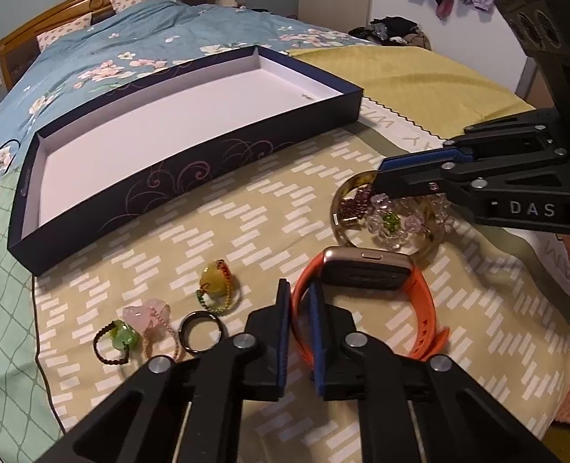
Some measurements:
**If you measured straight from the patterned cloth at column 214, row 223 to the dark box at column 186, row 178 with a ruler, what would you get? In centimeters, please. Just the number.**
3.7

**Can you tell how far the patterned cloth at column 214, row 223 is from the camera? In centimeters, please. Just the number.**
16.0

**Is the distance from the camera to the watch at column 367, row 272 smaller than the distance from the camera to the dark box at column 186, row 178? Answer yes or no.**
Yes

